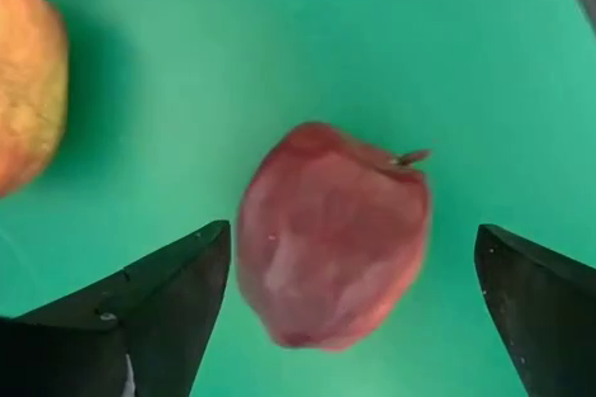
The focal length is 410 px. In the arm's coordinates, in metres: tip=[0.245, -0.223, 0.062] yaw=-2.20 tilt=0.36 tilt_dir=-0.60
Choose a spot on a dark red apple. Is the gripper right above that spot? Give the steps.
Dark red apple: pixel (334, 235)
Going straight down, the gripper lands at: (349, 237)
Error right in the image ≈ -0.004 m
Error up in the image ≈ 0.001 m
Image right, in the arm's axes = (cos(yaw), sin(yaw)) = (cos(-2.20), sin(-2.20)) = (-0.589, -0.808)
Image up, in the arm's axes = (-sin(yaw), cos(yaw)) = (0.808, -0.589)
Move = error right * image right + error up * image up = -0.004 * (-0.589, -0.808) + 0.001 * (0.808, -0.589) = (0.003, 0.003) m
Target = tip + move = (0.245, -0.223) + (0.003, 0.003) = (0.248, -0.220) m
Length of the move = sqrt(0.003^2 + 0.003^2) = 0.004 m
Lined up (within 0.02 m)? 0.004 < 0.02, so yes
